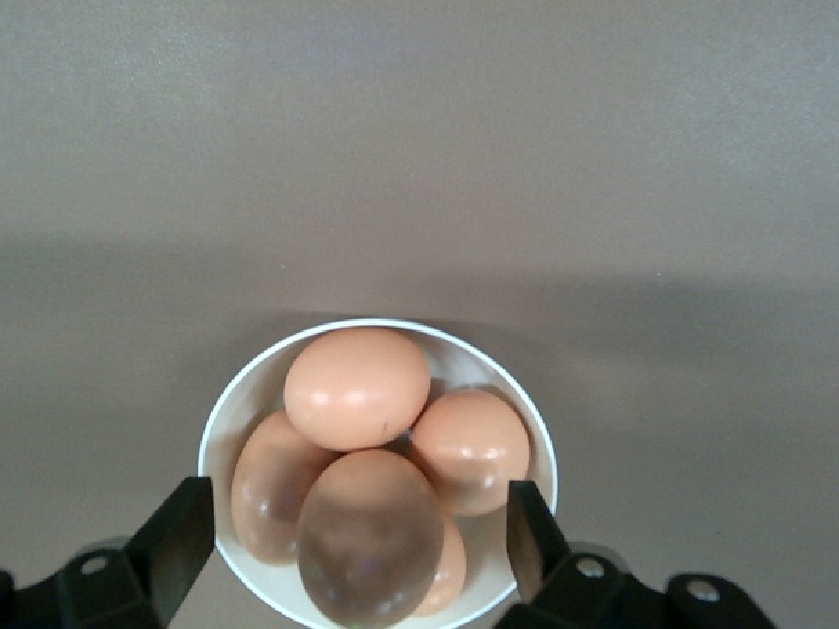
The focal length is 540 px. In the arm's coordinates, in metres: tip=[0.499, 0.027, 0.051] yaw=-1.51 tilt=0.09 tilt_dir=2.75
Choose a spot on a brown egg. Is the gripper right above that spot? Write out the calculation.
Brown egg: at (371, 526)
Spot straight below the gripper: (364, 494)
Error right in the image ≈ 0.003 m
Error up in the image ≈ -0.001 m
Image right, in the arm's axes = (cos(yaw), sin(yaw)) = (cos(-1.51), sin(-1.51)) = (0.061, -0.998)
Image up, in the arm's axes = (-sin(yaw), cos(yaw)) = (0.998, 0.061)
Move = error right × image right + error up × image up = 0.003 × (0.061, -0.998) + (-0.001) × (0.998, 0.061) = (-0.001, -0.003) m
Target = tip + move = (0.499, 0.027) + (-0.001, -0.003) = (0.498, 0.024) m
Length of the move = √((-0.001)² + (-0.003)²) = 0.003 m
Lined up (within 0.02 m)? 0.003 < 0.02, so yes
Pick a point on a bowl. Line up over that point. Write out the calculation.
Bowl: at (459, 367)
Spot straight below the gripper: (364, 494)
Error right in the image ≈ 0.031 m
Error up in the image ≈ 0.029 m
Image right, in the arm's axes = (cos(yaw), sin(yaw)) = (cos(-1.51), sin(-1.51)) = (0.061, -0.998)
Image up, in the arm's axes = (-sin(yaw), cos(yaw)) = (0.998, 0.061)
Move = error right × image right + error up × image up = 0.031 × (0.061, -0.998) + 0.029 × (0.998, 0.061) = (0.031, -0.029) m
Target = tip + move = (0.499, 0.027) + (0.031, -0.029) = (0.530, -0.002) m
Length of the move = √(0.031² + (-0.029)²) = 0.042 m
Lined up to begin with (within 0.02 m)? 0.042 ≥ 0.02, so no
